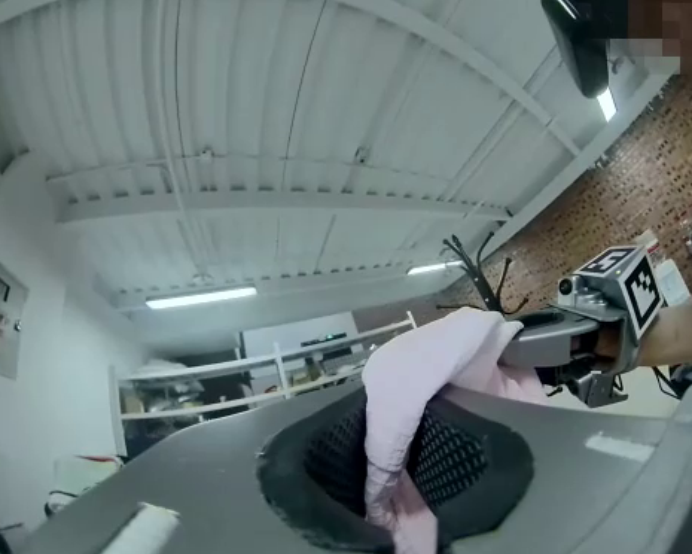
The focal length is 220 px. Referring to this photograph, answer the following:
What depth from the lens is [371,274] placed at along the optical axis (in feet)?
11.972

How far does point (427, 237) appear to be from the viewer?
327.8 cm

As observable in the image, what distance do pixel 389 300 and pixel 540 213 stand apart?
3003 millimetres

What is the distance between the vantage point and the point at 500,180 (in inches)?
93.84

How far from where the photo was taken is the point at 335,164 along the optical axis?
5.655ft

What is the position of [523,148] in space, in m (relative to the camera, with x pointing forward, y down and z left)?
(1.910, -1.524, -2.065)

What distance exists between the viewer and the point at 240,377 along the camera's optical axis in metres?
3.740

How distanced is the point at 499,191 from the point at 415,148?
1.808 m

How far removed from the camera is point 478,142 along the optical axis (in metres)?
1.767

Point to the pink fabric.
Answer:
(396, 396)

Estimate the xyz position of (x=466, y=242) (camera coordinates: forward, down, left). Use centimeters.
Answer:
(381.8, -64.5, -226.2)

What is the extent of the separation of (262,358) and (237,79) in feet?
8.325

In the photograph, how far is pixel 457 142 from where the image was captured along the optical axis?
5.699ft

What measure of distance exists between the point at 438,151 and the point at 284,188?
57.00 inches

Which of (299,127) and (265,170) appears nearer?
(299,127)

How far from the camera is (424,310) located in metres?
5.393

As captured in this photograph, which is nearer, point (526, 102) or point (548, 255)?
point (526, 102)

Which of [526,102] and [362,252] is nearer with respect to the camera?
[526,102]
